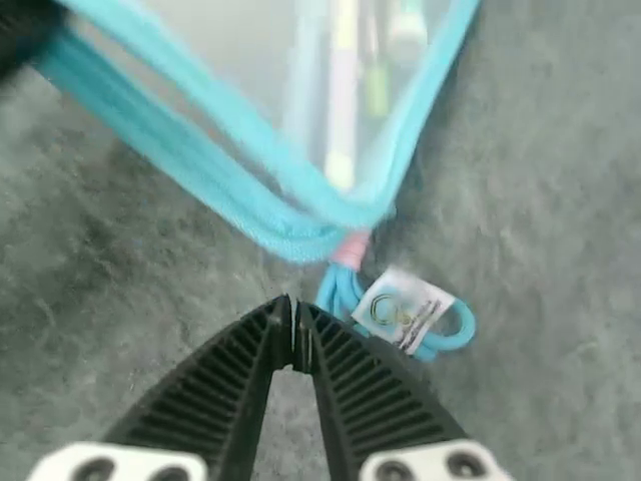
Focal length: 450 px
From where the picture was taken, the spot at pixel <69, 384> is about 18.9 cm away.
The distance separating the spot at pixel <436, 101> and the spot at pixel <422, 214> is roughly 6.4 cm.
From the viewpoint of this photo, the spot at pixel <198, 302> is 20.3 cm away.
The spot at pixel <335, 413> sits 9.1 cm from the camera.
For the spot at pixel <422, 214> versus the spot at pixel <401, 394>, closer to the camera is the spot at pixel <401, 394>.
